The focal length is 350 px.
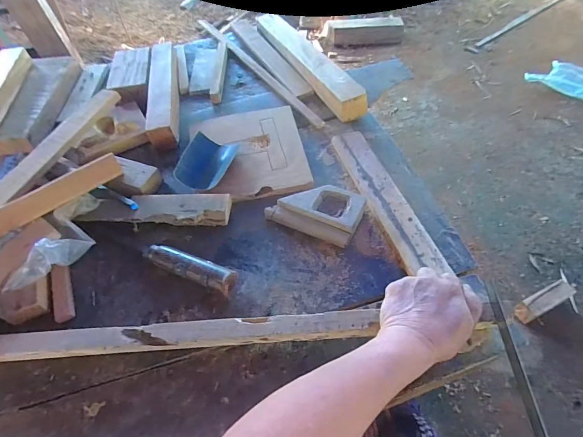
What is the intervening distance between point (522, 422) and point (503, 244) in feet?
1.94

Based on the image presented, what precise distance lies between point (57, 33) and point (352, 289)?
1753mm

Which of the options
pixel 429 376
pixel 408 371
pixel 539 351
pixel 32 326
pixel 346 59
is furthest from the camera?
pixel 346 59

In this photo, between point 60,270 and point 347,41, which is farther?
point 347,41

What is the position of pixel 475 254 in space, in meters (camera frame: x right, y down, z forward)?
(0.659, 0.129, 1.267)

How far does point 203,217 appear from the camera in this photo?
498 mm

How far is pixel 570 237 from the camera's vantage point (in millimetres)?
1302

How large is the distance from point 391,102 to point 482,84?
52.7cm

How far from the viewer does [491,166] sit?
153.8 centimetres

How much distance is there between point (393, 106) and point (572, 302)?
1.20 m

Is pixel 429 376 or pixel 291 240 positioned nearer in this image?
pixel 429 376

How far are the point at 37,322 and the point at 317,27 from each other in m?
2.55

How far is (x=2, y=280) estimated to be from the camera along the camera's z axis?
1.428ft

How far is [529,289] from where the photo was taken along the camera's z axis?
1194 millimetres

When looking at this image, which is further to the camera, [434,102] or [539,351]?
[434,102]

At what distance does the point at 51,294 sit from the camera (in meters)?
0.45

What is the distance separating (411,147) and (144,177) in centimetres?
139.8

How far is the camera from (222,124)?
24.78 inches

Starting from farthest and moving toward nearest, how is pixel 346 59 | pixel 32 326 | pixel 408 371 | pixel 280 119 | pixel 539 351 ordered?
pixel 346 59 > pixel 539 351 > pixel 280 119 > pixel 32 326 > pixel 408 371

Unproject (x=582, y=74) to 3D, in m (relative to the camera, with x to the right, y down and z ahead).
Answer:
(1.544, -0.764, 1.869)

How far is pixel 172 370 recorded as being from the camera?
402mm

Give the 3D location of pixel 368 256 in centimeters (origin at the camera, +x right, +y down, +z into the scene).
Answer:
(10.4, 5.1, 47.5)

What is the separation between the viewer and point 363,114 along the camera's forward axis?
24.59 inches
